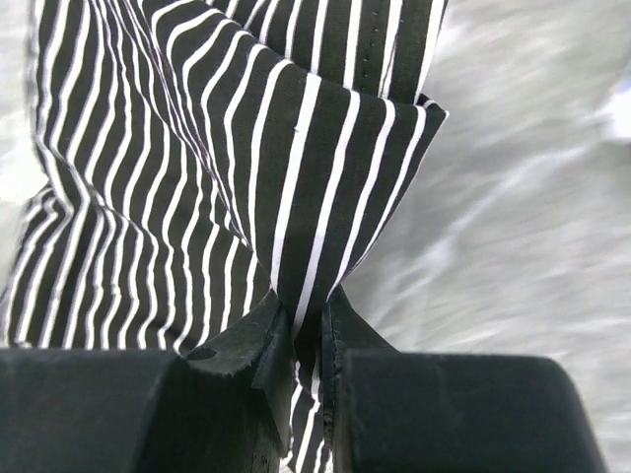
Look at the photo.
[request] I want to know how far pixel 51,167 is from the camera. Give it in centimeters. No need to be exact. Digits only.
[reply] 19
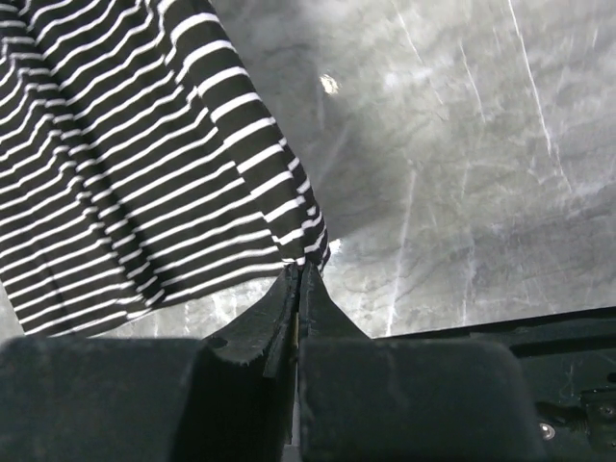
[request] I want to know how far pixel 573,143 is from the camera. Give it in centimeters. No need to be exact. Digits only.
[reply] 17
